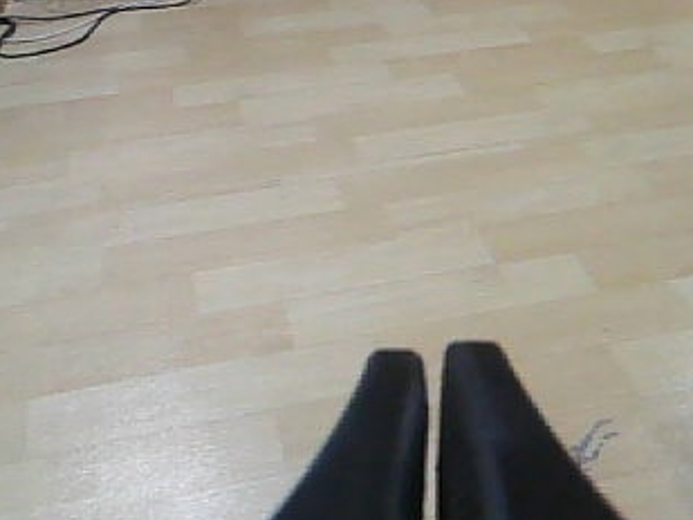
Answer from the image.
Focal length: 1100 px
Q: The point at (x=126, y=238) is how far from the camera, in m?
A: About 1.780 meters.
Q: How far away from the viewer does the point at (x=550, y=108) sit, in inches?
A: About 80.5 inches.
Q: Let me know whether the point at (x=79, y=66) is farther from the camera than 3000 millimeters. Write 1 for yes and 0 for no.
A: 0
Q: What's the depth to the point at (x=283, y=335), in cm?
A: About 153.5 centimeters.
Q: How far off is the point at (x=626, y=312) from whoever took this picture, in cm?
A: About 150.5 centimeters.
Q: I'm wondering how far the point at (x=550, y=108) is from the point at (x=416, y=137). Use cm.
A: About 27.2 centimeters.
